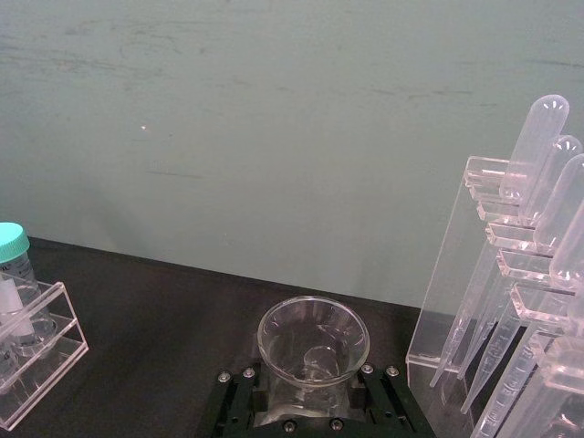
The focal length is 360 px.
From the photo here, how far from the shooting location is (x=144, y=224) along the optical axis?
0.762 m

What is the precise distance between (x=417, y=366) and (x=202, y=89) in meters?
0.500

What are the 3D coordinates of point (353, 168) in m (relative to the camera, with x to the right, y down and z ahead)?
(0.103, -0.084, 0.587)

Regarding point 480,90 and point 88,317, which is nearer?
point 88,317

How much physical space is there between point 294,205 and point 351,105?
8.11 inches

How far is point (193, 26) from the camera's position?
0.531m

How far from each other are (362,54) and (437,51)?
9.8cm

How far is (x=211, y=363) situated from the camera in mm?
305

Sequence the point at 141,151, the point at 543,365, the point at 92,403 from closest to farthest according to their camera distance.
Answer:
the point at 543,365 → the point at 92,403 → the point at 141,151

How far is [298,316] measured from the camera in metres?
0.154

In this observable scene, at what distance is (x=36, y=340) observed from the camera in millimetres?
268

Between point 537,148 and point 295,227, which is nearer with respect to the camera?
point 537,148

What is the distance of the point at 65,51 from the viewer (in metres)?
0.598

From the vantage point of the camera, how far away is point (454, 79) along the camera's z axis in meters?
0.484

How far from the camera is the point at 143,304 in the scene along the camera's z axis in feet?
1.174

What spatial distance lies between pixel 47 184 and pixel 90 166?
0.441ft

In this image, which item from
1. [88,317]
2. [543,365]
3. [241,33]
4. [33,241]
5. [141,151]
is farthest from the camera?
[141,151]

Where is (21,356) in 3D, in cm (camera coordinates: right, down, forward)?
(-19.5, 9.9, 25.8)

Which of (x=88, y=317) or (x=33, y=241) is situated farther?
(x=33, y=241)

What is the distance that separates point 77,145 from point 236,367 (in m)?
0.600

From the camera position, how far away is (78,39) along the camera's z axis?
58.2 cm

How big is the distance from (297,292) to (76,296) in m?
0.227

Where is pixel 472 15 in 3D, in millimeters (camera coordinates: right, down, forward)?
(227, -256, 445)
